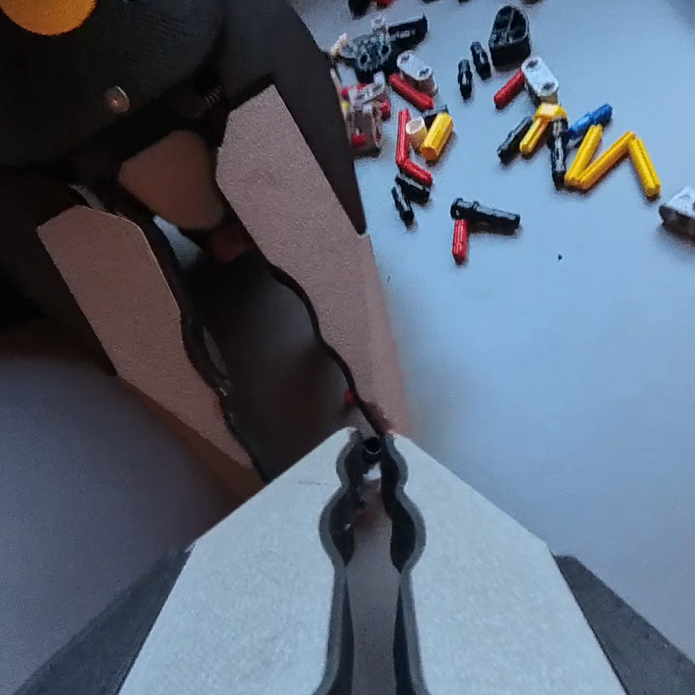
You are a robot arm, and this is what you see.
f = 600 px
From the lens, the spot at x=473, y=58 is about 11 inches away.
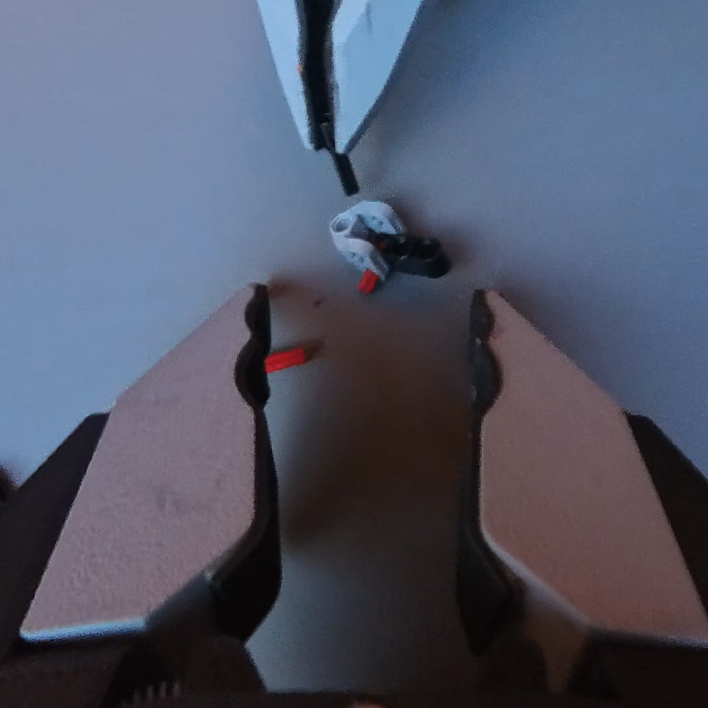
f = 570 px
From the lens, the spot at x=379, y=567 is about 6 inches away.
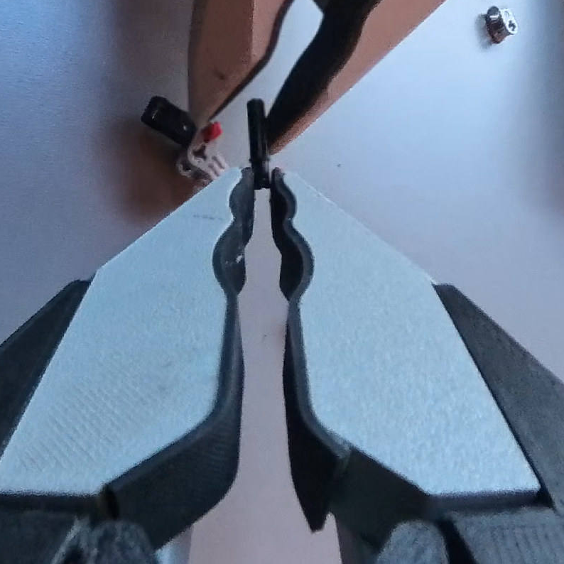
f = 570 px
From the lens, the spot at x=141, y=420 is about 3 inches away.
